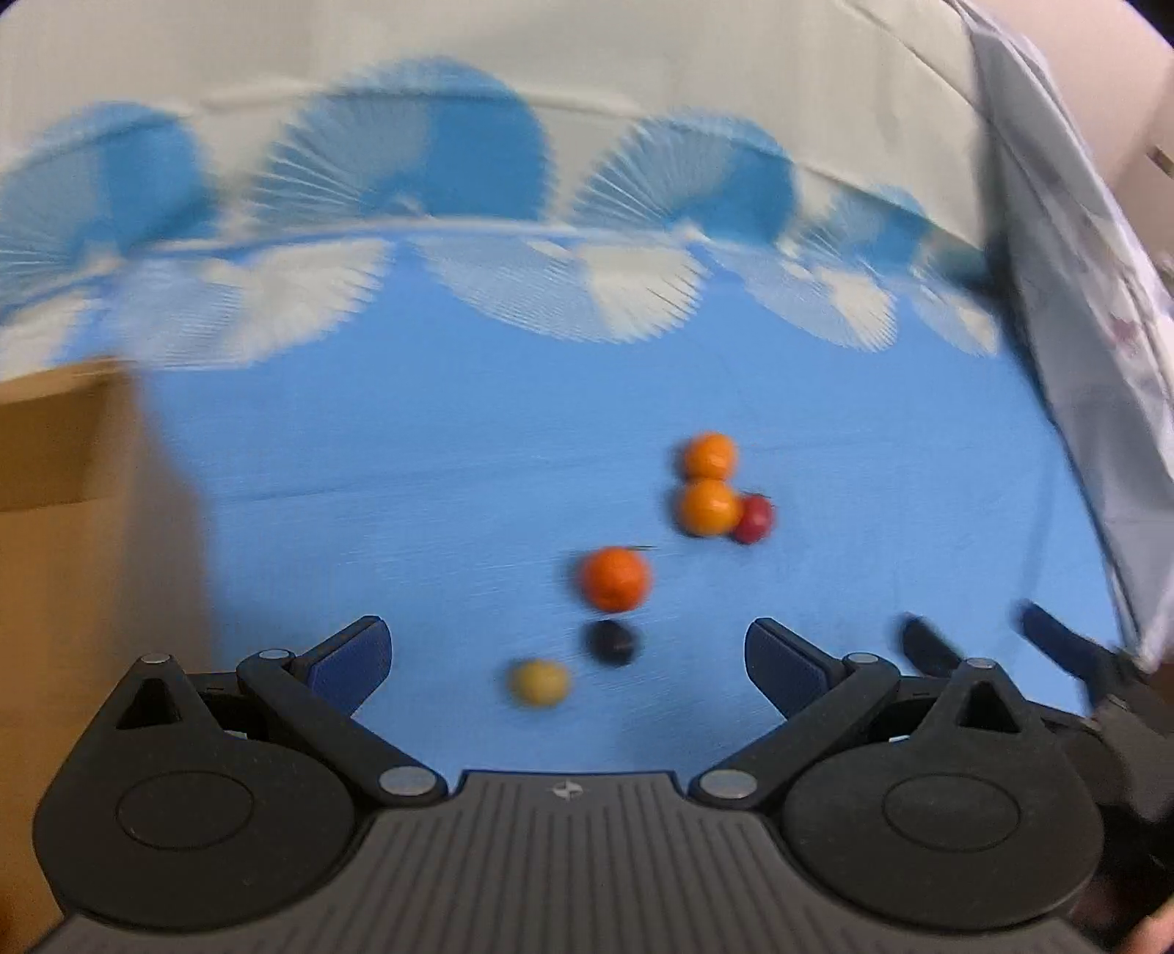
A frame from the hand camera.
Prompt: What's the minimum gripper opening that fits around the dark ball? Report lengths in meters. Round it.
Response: The dark ball is roughly 0.03m across.

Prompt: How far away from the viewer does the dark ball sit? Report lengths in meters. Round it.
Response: In this image, the depth of the dark ball is roughly 0.28m.

